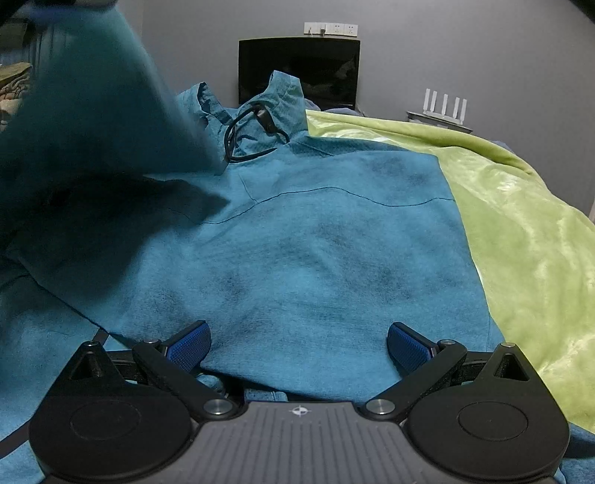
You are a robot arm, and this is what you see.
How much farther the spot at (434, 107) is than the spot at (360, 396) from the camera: 56.7 inches.
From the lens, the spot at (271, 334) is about 6.0 inches away.
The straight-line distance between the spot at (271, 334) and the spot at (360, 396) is 2.4 inches.
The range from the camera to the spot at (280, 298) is 6.8 inches.
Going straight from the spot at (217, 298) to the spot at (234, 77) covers 87.7 inches.
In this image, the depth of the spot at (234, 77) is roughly 71.4 inches.
